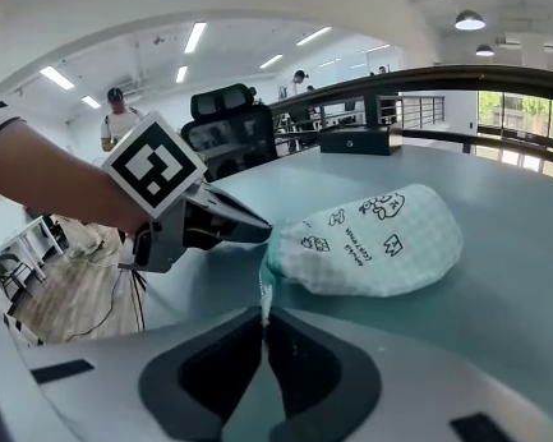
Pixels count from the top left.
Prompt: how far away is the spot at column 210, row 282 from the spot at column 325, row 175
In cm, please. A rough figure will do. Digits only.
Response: 37

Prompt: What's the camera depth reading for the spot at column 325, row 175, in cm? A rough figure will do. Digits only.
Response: 47

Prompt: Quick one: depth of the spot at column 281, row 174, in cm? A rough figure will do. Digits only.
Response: 56

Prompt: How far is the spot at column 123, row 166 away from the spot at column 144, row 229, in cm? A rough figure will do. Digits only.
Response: 8

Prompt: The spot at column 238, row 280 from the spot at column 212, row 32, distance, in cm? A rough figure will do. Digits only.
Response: 518

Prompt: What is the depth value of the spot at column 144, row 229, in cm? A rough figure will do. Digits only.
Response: 18

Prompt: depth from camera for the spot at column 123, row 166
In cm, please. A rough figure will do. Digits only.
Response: 13

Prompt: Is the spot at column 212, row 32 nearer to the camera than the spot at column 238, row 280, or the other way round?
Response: spot at column 238, row 280

